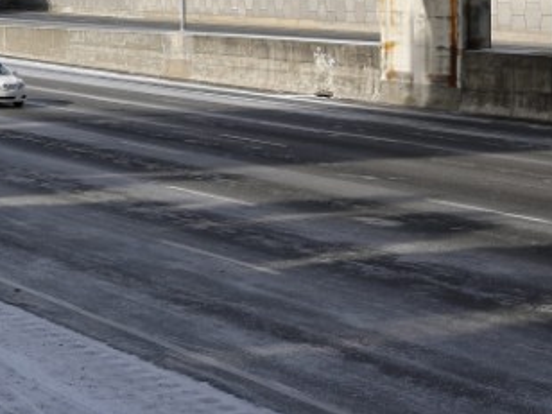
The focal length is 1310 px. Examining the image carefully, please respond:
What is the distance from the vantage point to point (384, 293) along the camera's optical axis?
14.0 m

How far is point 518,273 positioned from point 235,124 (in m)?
16.4

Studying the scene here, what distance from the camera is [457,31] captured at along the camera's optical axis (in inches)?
1272

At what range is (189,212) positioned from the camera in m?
18.9

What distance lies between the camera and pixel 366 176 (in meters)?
22.3

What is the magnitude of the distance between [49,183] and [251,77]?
62.8 ft

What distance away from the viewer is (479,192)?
808 inches

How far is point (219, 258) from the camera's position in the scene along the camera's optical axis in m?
15.7

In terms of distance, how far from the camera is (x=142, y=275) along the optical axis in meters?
14.8

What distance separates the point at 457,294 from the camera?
549 inches

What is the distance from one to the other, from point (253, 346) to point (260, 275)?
9.73 feet

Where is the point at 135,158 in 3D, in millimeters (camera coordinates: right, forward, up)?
(-2677, 24838, 915)

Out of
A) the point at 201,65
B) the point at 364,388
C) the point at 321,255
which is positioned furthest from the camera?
the point at 201,65

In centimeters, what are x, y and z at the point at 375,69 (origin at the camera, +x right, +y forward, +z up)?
(260, 3491, 365)

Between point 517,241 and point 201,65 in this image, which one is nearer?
point 517,241

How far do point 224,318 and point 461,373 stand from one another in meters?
2.69

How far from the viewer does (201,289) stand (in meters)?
14.1

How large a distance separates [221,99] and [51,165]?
45.4 ft

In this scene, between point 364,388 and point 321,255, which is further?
point 321,255

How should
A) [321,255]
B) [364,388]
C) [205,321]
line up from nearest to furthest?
[364,388]
[205,321]
[321,255]

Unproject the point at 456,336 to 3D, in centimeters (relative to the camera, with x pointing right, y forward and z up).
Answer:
(162, 1234, -116)

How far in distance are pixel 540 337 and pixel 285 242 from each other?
4.92 meters
